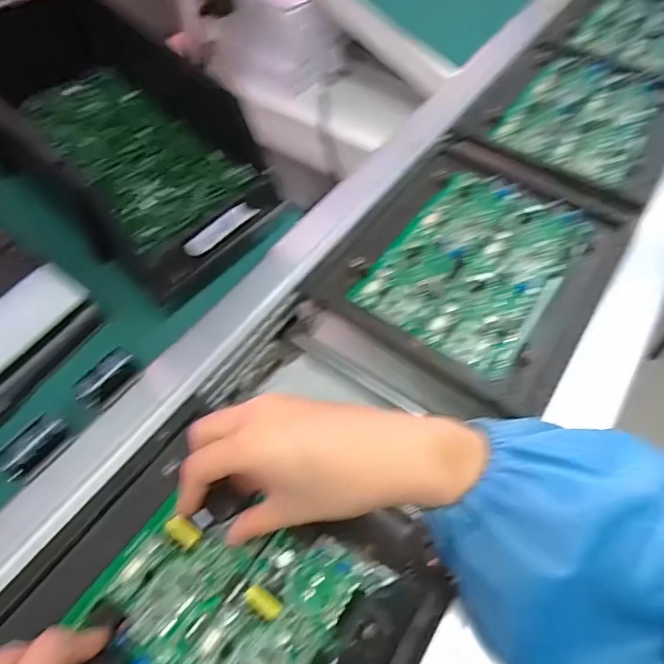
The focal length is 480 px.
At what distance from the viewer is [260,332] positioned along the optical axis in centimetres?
43.9

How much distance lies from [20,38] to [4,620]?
44.5cm

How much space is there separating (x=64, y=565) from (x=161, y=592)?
75 millimetres

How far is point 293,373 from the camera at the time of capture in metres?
0.52

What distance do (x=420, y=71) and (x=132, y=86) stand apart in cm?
38.7

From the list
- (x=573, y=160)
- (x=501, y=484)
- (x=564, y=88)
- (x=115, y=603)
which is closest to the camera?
(x=501, y=484)

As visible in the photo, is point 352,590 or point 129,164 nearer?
point 352,590

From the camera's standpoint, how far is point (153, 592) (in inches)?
12.36

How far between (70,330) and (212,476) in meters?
0.19

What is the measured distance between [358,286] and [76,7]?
365mm

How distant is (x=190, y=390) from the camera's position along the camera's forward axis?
0.39 m

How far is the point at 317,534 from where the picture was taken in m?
0.34

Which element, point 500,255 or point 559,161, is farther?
point 559,161

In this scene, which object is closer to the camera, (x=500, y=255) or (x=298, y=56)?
(x=500, y=255)

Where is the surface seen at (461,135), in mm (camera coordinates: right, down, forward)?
(158, -240, 591)

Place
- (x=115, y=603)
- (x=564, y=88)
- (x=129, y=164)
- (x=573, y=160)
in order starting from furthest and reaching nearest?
(x=564, y=88), (x=573, y=160), (x=129, y=164), (x=115, y=603)

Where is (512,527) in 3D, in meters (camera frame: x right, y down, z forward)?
(0.091, 0.098, 0.244)

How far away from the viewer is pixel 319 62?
78.5 centimetres

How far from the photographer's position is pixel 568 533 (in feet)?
0.78

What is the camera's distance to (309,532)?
334mm

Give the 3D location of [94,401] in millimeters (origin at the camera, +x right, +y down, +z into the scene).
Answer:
(-182, 53, 372)

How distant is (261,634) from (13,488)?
0.656 feet

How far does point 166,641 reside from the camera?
0.30 m
